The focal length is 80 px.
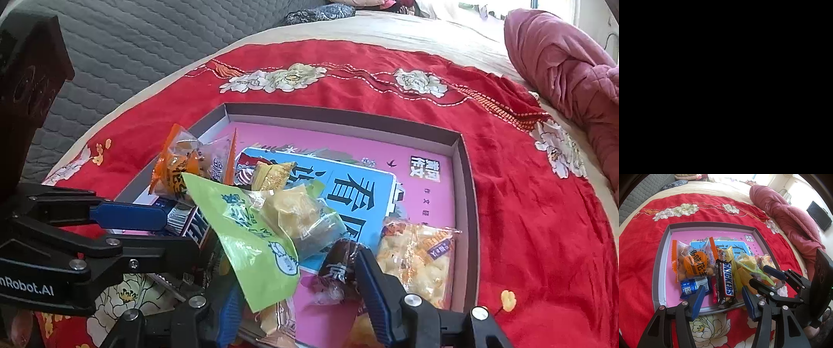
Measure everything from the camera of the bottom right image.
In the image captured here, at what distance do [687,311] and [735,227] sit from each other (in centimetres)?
26.9

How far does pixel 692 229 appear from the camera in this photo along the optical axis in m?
0.218

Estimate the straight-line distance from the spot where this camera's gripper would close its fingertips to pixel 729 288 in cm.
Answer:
0.9

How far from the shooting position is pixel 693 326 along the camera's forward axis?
0.111 meters

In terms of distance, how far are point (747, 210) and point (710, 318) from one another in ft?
1.697

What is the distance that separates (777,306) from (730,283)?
8.6 centimetres

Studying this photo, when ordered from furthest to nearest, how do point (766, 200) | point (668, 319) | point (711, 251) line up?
point (766, 200)
point (711, 251)
point (668, 319)

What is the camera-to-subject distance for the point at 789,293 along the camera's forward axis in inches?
7.76

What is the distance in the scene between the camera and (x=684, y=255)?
117 mm

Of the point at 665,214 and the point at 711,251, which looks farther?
the point at 665,214

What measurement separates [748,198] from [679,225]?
0.865 metres

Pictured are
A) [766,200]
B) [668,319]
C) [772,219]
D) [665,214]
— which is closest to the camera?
[668,319]

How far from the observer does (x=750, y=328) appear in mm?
136

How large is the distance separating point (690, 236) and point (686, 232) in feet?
0.075

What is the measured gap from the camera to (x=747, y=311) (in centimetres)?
15.3

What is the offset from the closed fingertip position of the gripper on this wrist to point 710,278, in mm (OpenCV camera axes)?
(-25, -11, 20)

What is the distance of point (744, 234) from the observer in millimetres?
278

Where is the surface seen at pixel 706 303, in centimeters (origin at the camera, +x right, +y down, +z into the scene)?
(-3.3, 7.1, 14.0)

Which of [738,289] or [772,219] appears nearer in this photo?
[738,289]

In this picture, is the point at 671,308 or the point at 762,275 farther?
the point at 762,275

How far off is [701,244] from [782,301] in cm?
21.4

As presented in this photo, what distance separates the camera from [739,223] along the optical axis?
303 mm

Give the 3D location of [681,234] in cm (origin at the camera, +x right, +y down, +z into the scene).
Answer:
(-12.5, -9.0, 20.3)

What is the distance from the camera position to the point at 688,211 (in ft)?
0.854

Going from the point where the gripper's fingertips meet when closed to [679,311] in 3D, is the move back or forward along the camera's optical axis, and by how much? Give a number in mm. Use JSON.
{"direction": "back", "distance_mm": 72}

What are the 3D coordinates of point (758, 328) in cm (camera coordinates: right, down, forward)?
(2.6, 4.9, 4.5)

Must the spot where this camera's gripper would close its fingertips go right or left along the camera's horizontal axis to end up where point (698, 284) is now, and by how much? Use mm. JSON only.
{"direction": "left", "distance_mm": 43}
